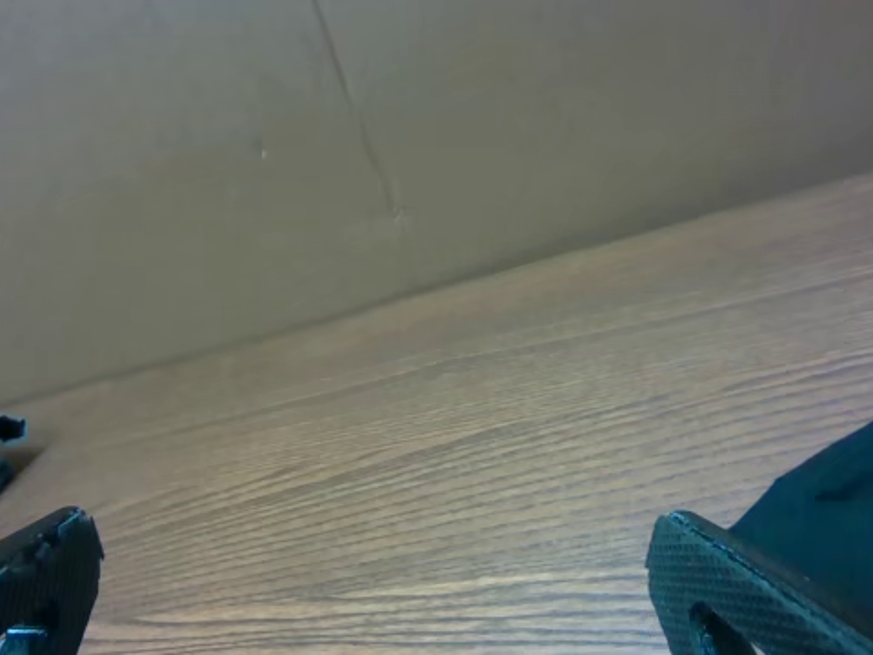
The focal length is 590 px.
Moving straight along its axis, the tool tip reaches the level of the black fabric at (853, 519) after 12 centimetres.
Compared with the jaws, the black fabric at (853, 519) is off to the right.
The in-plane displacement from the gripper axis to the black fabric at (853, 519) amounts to 20 centimetres right and 11 centimetres down.
